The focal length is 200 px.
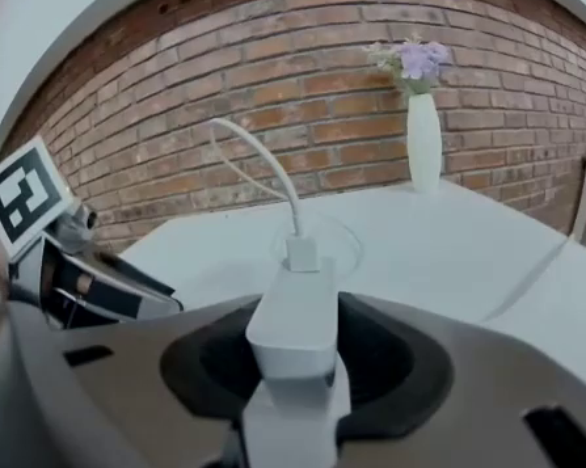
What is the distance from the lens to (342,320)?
0.097 metres

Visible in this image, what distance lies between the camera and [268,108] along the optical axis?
420 mm

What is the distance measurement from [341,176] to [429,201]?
0.726ft

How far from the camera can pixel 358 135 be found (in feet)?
1.415

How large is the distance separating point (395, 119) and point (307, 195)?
0.993 feet

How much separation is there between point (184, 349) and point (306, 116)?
0.487 metres

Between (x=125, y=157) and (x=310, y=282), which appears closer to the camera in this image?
(x=310, y=282)

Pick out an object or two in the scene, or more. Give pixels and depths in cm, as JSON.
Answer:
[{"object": "charger", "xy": [294, 315], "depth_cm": 8.7}]

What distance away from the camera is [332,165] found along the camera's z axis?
472 millimetres

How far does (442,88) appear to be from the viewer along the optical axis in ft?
1.141

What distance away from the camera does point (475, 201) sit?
0.982 ft

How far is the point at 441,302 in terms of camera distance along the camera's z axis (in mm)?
163

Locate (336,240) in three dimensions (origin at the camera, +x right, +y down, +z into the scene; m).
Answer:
(0.066, 0.011, 0.304)

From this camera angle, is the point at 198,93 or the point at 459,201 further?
the point at 198,93

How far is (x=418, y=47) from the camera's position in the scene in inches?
8.77

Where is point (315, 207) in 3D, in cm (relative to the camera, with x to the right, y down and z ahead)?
(5.1, -5.9, 44.7)

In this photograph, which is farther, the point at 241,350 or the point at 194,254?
the point at 194,254

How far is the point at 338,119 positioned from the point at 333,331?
1.547 feet
